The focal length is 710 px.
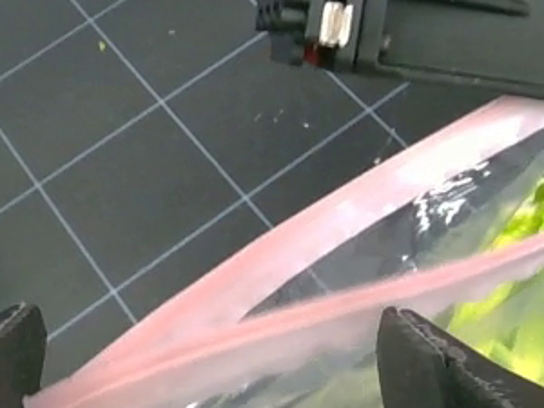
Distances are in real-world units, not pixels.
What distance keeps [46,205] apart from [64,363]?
116mm

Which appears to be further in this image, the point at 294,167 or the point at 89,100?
the point at 89,100

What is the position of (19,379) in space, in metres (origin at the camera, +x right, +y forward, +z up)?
(-0.048, 0.129, -0.033)

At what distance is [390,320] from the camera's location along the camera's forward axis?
0.471ft

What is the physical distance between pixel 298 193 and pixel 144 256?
0.366 feet

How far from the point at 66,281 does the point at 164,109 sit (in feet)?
0.476

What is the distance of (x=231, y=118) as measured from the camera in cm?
51.2

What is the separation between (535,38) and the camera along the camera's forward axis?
206 millimetres

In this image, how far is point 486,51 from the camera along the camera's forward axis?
20.4 cm

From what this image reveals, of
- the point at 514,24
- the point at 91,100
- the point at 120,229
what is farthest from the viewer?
the point at 91,100

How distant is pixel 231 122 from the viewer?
20.08 inches

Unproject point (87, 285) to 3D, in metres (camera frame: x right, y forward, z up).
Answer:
(-0.122, 0.460, -0.054)

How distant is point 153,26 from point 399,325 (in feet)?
1.522

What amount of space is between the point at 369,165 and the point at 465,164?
28.4 cm

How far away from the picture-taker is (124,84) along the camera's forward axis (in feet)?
1.746

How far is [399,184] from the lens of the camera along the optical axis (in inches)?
7.69

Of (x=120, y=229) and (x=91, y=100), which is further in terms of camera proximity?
(x=91, y=100)

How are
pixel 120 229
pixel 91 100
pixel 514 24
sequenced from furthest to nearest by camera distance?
pixel 91 100 → pixel 120 229 → pixel 514 24

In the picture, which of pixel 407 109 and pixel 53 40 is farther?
pixel 53 40

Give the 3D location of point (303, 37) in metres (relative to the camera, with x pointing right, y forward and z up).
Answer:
(0.007, 0.176, 0.040)

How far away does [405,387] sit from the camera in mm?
130

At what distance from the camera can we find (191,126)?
51.1cm
